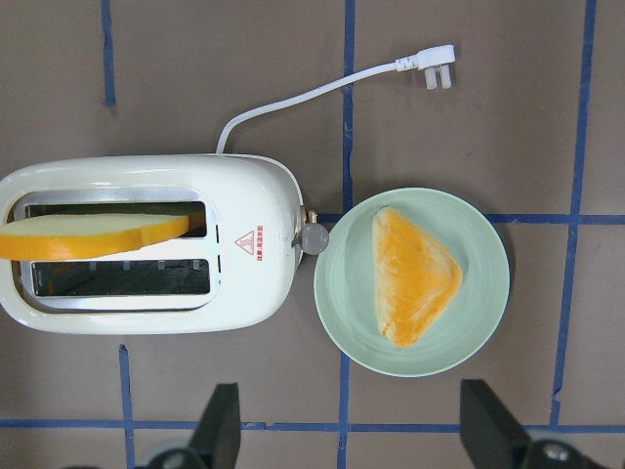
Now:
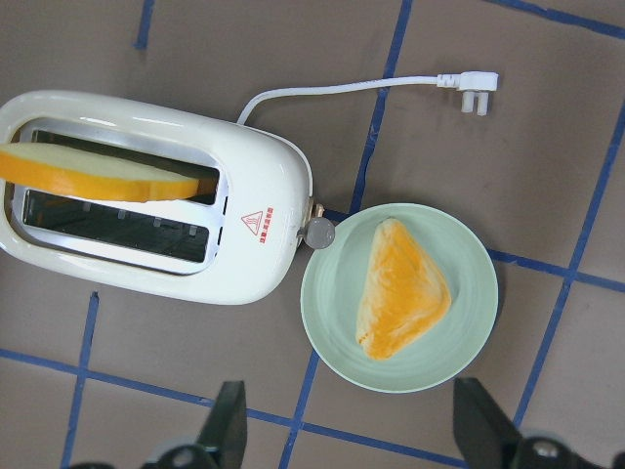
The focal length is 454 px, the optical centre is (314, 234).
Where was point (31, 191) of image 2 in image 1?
[36, 264]
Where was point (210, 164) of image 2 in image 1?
[194, 199]
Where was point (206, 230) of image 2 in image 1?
[206, 261]
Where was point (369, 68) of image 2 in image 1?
[329, 70]
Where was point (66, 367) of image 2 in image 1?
[112, 423]
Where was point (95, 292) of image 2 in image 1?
[122, 345]
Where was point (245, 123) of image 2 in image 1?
[224, 151]
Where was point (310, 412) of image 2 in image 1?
[353, 413]
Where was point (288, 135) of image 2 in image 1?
[267, 151]
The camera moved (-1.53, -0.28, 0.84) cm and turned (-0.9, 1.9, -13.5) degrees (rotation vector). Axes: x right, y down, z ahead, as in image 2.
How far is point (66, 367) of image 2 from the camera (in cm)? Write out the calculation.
Match in image 1: (112, 423)
Lens distortion: small
With the camera's turn undone = (112, 423) rotated by (0.9, -1.9, 13.5) degrees = (57, 363)
Parallax in x = 57 − 66 = -9 px, too small to triangulate
Depth by eye ≈ 50.1 cm
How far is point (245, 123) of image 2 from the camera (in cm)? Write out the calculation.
Match in image 1: (224, 151)
Lens distortion: small
With the camera's turn undone = (224, 151) rotated by (0.9, -1.9, 13.5) degrees = (231, 122)
Parallax in x = 231 − 245 = -14 px
Pixels from centre = 231 − 314 = -83 px
Depth = (focal length × move right − pixels from centre × move ahead) / parallax = (454 × (-1.53) − (-83) × 0.84) / (-14) = (-694.62 − (-69.72)) / (-14) = -624.9 / (-14) = 44.6 cm
